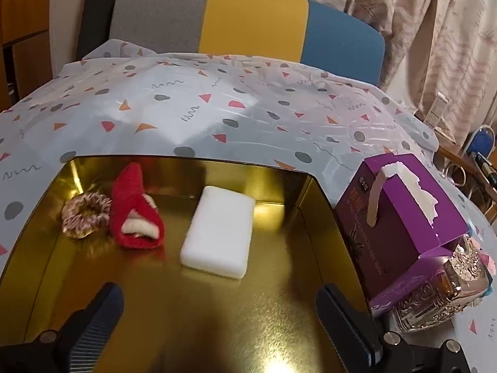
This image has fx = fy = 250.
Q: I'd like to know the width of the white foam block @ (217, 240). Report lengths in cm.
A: Around 5.7 centimeters across.
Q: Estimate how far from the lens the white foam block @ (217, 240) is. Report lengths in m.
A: The white foam block @ (217, 240) sits about 0.221 meters away.
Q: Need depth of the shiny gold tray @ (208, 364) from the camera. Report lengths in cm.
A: Depth: 16.7 centimeters.
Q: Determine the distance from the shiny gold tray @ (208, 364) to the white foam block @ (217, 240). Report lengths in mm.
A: My estimate is 107 millimeters.
